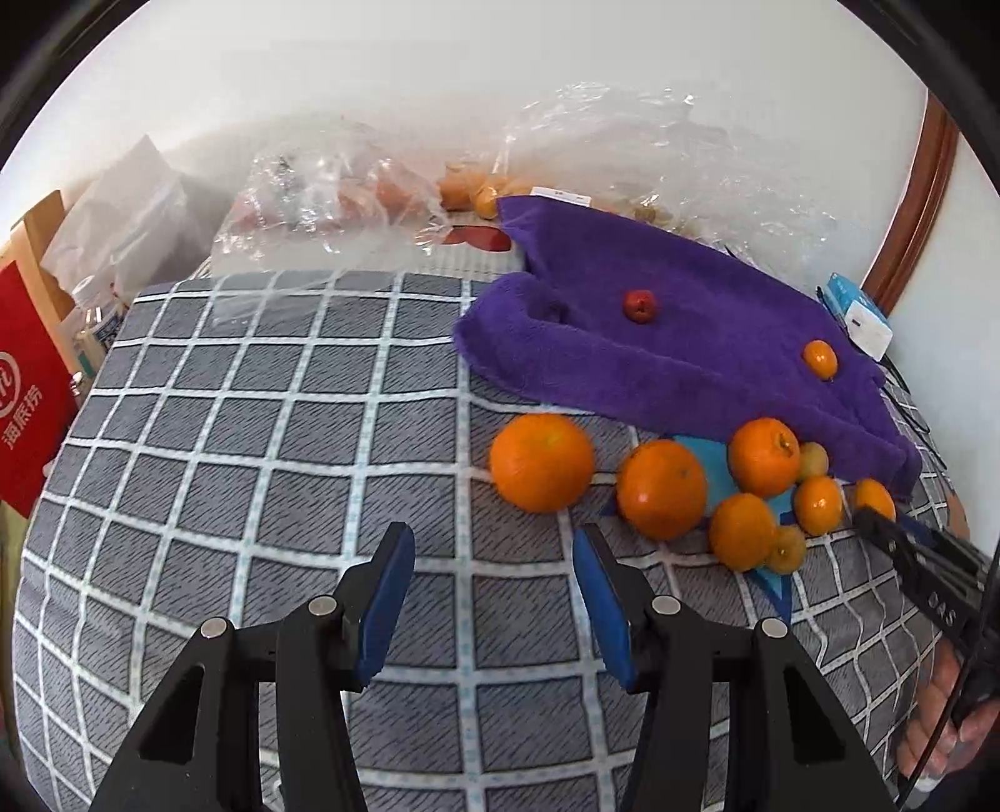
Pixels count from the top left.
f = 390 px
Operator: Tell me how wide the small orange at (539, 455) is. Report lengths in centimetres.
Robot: 4 cm
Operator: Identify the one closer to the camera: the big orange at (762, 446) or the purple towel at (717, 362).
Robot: the big orange
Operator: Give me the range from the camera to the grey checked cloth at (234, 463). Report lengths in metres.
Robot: 0.14 m
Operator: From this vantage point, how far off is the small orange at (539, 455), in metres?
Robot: 0.13 m
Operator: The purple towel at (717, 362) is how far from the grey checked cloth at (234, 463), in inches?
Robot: 11 in
